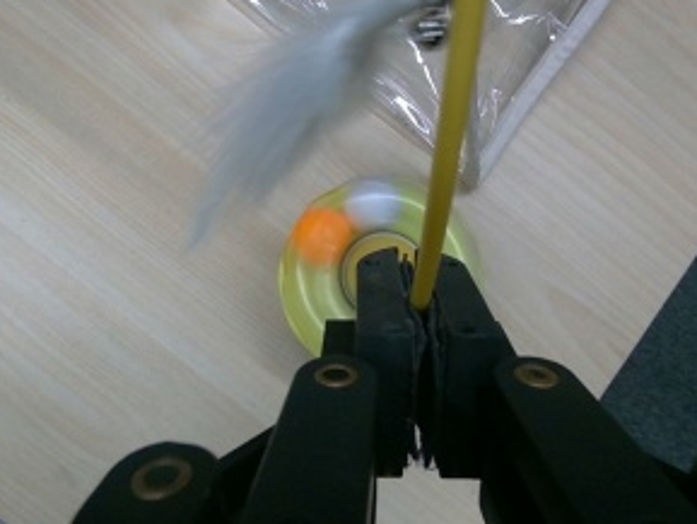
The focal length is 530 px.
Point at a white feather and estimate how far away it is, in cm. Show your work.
Pixel: (302, 88)
Endpoints: (262, 63), (329, 125)
Size in pixels = √((329 − 262)² + (125 − 63)²) = 91 px
Physical size ≈ 4.8 cm
Depth = focal length × physical size / size in pixels = 530 × 4.8 / 91 = 28.0 cm
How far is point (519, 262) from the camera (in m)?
0.280
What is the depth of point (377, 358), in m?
0.082
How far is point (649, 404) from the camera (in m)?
0.951
